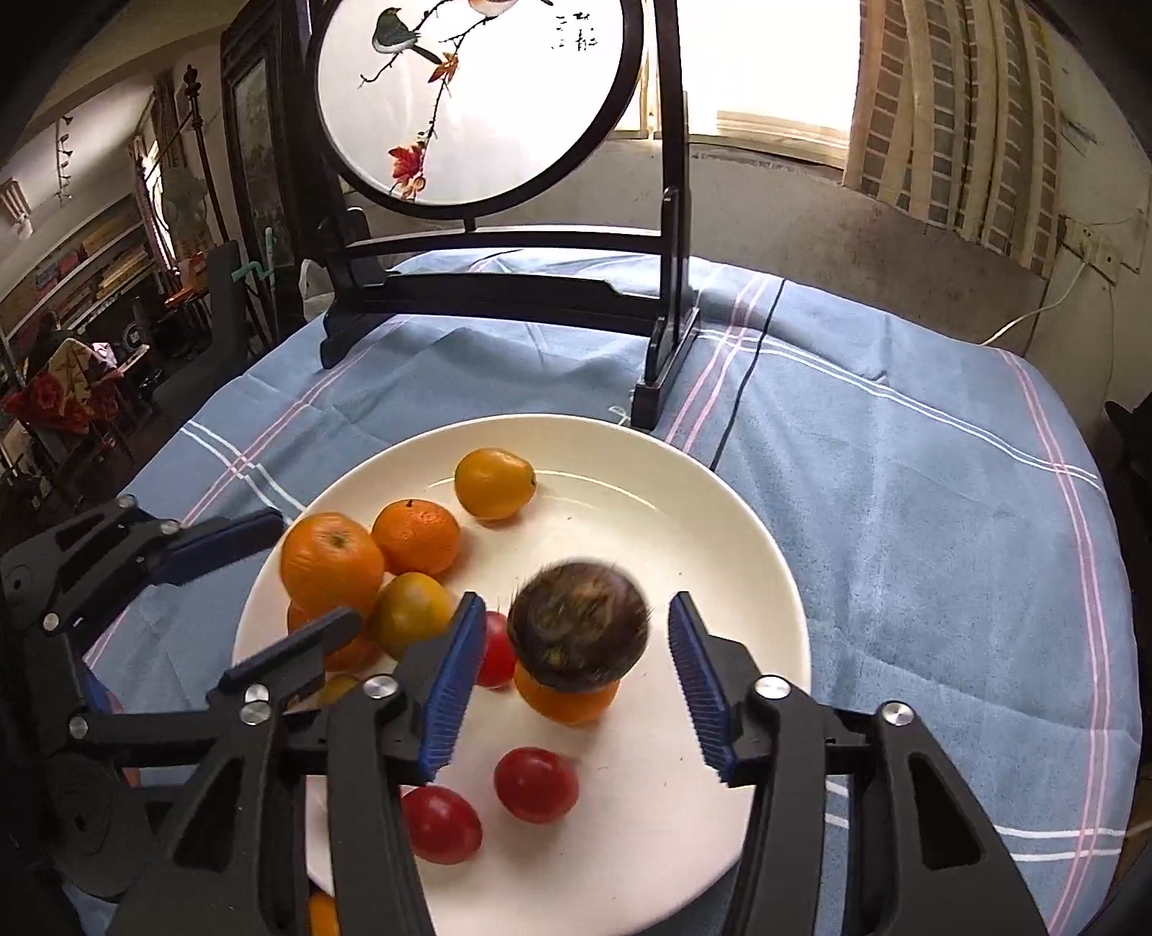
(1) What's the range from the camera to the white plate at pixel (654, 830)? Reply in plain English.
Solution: The white plate at pixel (654, 830) lies at roughly 12.5 centimeters from the camera.
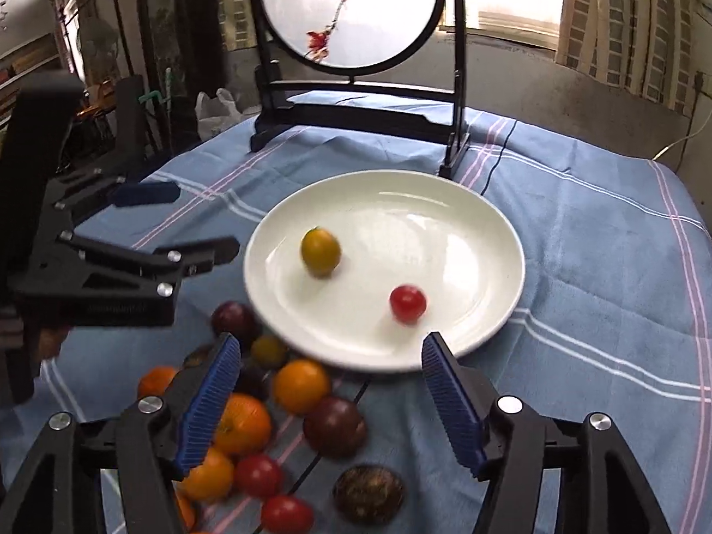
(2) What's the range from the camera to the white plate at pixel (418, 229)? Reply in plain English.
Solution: The white plate at pixel (418, 229) lies at roughly 35.0 centimeters from the camera.
